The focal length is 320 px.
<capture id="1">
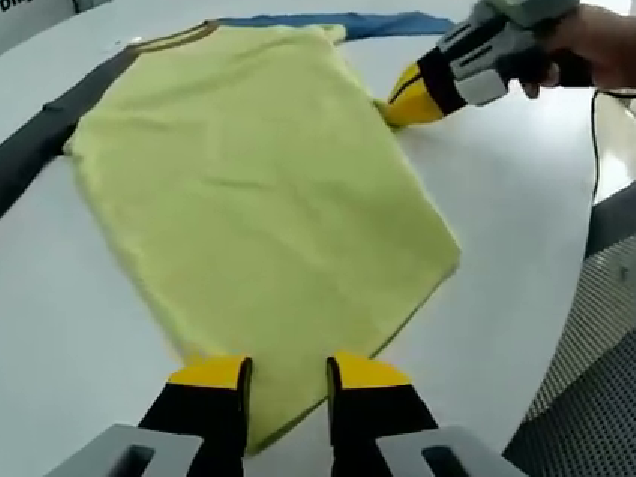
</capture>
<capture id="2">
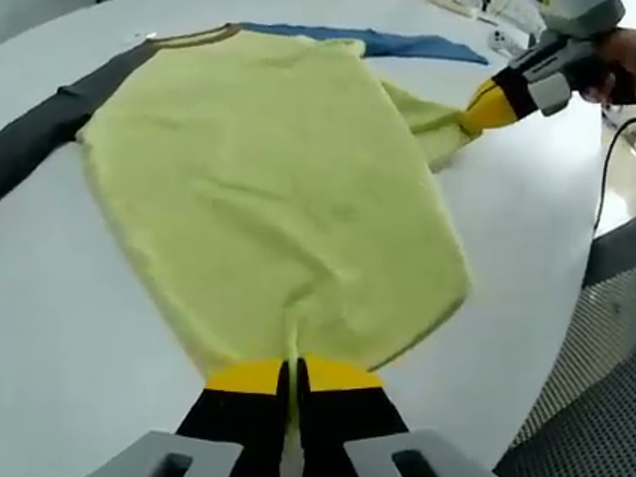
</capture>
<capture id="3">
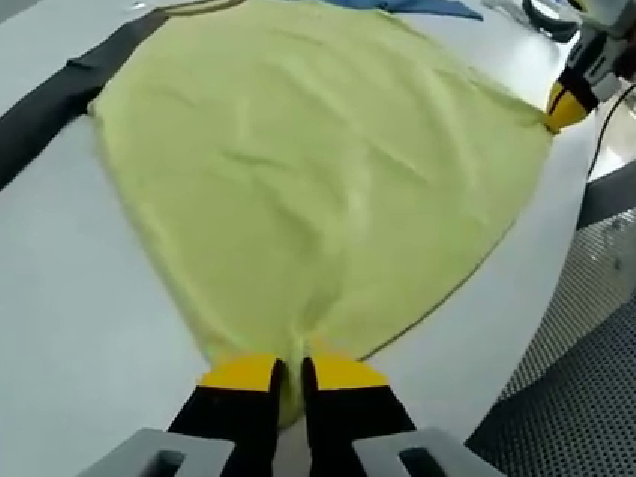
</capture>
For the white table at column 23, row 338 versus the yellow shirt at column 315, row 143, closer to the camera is the white table.
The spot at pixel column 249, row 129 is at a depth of 7.4 in.
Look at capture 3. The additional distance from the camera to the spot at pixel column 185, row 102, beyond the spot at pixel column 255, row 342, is 2.7 in.
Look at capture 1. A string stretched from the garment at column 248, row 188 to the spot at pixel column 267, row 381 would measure 4.1 in.
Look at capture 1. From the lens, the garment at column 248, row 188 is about 6.9 in away.
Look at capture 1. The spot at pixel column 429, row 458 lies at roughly 2.3 in from the camera.
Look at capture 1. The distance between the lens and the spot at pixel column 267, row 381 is 4.6 in.
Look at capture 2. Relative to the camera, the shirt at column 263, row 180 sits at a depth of 7.1 in.
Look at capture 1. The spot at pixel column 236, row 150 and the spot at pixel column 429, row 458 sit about 7.4 in from each other.
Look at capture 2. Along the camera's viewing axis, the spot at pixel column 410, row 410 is 4.7 in out.
